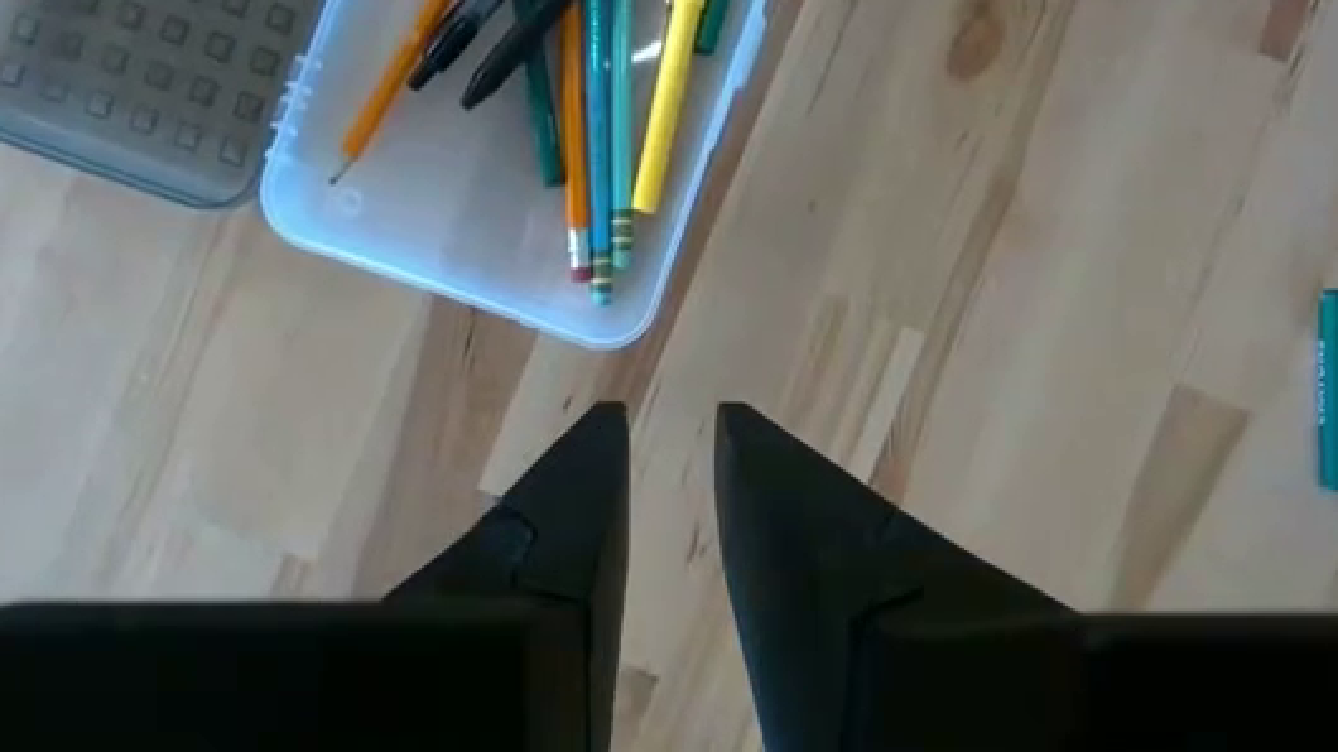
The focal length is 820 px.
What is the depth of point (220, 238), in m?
0.297
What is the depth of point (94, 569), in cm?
29.6
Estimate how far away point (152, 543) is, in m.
0.296
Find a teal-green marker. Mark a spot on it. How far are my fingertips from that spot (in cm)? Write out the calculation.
Where the fingertips would meet: pixel (682, 447), depth ≈ 11.0 cm
Teal-green marker: pixel (1334, 384), depth ≈ 30.2 cm
Ahead = object depth − fingertip depth = 30.2 − 11.0 = 19.2 cm
Right of the fingertips ≈ 26.2 cm
Down from the fingertips ≈ 1.1 cm
Total distance = √(ahead² + right² + down²) = √(19.2² + 26.2² + 1.1²) = 32.5 cm
